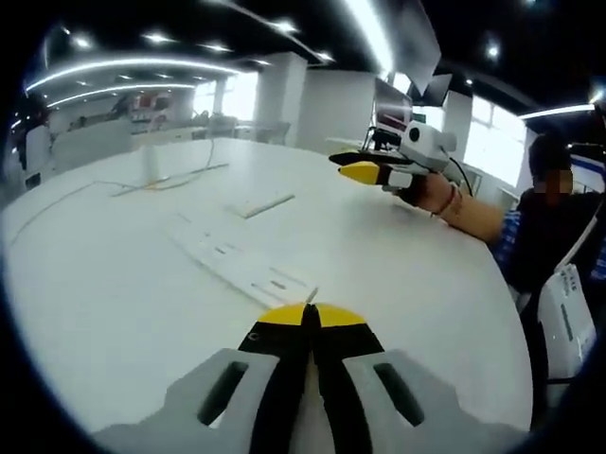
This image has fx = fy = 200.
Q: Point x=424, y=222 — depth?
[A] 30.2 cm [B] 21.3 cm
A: A
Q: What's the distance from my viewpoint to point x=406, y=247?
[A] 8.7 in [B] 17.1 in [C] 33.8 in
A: A
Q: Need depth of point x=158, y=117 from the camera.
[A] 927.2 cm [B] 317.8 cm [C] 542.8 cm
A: B
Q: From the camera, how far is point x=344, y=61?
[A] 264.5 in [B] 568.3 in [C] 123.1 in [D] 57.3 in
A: C
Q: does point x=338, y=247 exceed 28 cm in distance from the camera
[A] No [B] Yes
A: A
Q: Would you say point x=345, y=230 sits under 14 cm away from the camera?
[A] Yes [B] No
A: B
